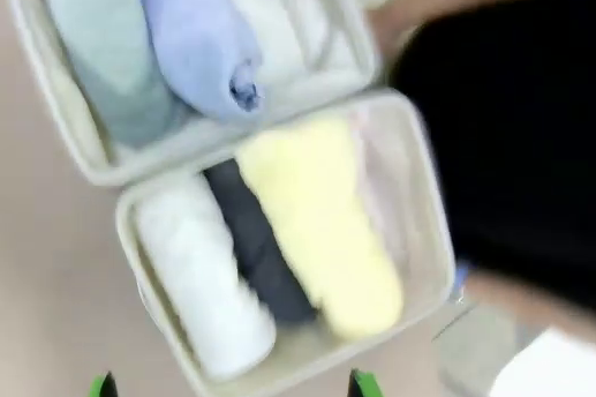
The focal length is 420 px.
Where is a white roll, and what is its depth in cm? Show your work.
Location: (185, 233)
Edge pixels: (168, 297), (236, 264)
Span in the image = √((236 − 168)² + (297 − 264)²) = 76 px
Actual span ≈ 6.9 cm
Distance = focal length × actual span / span in the image = 420 × 6.9 / 76 = 38.1 cm
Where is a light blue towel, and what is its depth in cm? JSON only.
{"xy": [208, 51], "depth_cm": 30.2}
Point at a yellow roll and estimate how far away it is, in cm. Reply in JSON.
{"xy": [300, 170], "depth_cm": 32.4}
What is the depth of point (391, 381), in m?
0.574
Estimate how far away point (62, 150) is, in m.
0.412
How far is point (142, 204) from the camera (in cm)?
35.3
